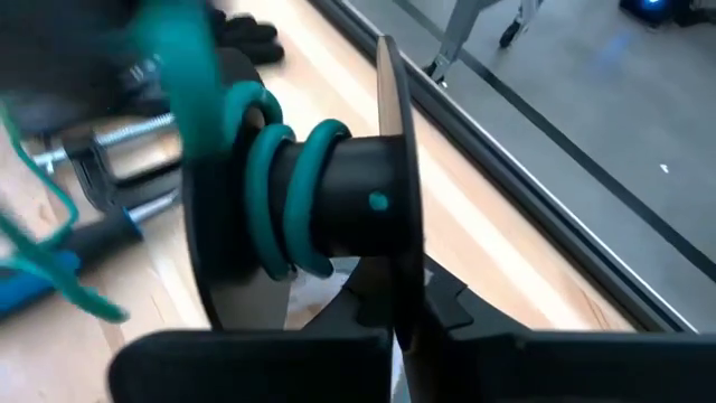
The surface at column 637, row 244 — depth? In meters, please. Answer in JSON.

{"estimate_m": 1.29}

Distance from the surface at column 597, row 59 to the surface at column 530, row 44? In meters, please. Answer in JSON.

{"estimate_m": 0.36}

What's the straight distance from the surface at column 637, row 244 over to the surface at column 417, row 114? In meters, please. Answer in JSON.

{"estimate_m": 1.35}

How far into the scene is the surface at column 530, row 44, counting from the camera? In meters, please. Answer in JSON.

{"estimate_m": 1.83}

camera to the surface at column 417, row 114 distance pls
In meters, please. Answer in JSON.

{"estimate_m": 0.37}

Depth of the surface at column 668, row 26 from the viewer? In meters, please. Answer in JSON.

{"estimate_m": 2.08}

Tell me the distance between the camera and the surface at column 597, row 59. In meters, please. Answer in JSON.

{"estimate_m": 1.84}

